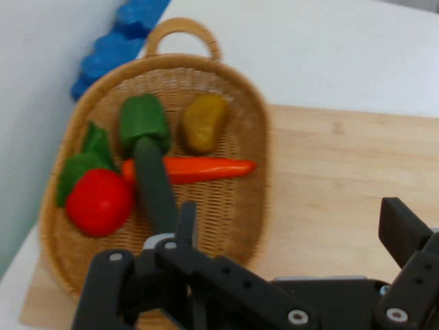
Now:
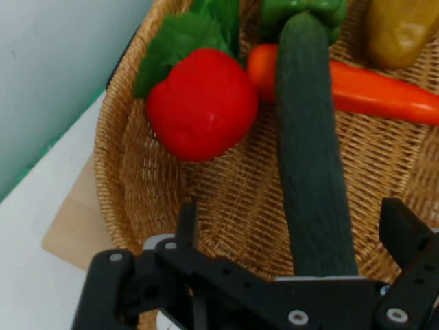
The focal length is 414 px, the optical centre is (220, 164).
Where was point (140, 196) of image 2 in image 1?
[74, 265]
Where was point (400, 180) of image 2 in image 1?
[228, 211]
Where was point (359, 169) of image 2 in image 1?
[205, 212]
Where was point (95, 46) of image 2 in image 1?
[27, 190]
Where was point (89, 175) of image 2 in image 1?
[41, 267]
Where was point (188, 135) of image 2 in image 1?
[94, 218]
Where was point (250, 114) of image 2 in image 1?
[129, 197]
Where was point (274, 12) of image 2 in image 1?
[129, 141]
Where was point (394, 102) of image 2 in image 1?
[209, 169]
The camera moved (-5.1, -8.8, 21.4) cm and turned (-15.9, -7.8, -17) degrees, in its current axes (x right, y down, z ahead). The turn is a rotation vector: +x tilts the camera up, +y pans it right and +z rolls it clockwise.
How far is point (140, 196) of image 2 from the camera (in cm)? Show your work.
Same point in image 1: (74, 265)
Lens distortion: small
Corrected for the turn = (74, 265) rotated by (15.9, 7.8, 17) degrees = (131, 112)
Parallax in y = 112 - 196 = -84 px
Pixels from centre = 112 - 164 = -52 px
Depth = (focal length * move down - pixels from centre * move ahead) / parallax = (414 * (-8.8) - (-52) * 21.4) / (-84) = (-3643.2 - (-1112.8)) / (-84) = -2530.4 / (-84) = 30.1 cm
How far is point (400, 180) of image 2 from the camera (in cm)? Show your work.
Same point in image 1: (228, 211)
Lens distortion: small
Corrected for the turn = (228, 211) rotated by (15.9, 7.8, 17) degrees = (287, 106)
Parallax in x = 287 - 400 = -113 px
Pixels from centre = 287 - 220 = 67 px
Depth = (focal length * move right - pixels from centre * move ahead) / parallax = (414 * (-5.1) - 67 * 21.4) / (-113) = (-2111.4 - 1433.8) / (-113) = -3545.2 / (-113) = 31.4 cm
